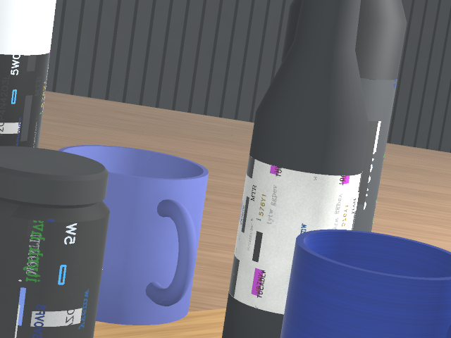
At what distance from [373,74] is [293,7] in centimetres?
6.7

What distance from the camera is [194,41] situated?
3562 mm

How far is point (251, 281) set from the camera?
67.8 centimetres

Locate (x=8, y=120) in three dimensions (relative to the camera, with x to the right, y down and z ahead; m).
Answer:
(-0.106, -0.023, 0.638)

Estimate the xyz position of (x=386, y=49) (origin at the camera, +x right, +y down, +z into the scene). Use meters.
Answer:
(0.100, -0.074, 0.817)

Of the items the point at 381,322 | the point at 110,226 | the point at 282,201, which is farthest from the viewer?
the point at 110,226

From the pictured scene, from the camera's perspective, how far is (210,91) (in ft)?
11.89

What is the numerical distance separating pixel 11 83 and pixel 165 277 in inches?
6.79

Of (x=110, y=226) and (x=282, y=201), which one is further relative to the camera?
(x=110, y=226)

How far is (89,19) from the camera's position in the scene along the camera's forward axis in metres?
3.38

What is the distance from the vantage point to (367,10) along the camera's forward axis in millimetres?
807

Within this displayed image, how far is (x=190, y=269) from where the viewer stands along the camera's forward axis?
2.346ft

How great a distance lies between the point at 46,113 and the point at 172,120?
0.16m

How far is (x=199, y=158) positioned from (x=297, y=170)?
65.5cm

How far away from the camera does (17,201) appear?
575mm

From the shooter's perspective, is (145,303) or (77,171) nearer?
(77,171)

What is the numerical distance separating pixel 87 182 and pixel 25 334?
0.07 metres

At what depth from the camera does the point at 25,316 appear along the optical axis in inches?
22.88

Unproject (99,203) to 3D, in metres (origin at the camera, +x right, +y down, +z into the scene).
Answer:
(-0.058, 0.016, 0.603)

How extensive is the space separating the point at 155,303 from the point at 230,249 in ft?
0.70

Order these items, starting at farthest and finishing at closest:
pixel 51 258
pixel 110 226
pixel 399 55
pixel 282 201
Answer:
pixel 399 55
pixel 110 226
pixel 282 201
pixel 51 258

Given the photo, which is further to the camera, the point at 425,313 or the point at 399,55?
the point at 399,55

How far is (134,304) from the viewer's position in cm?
74.7
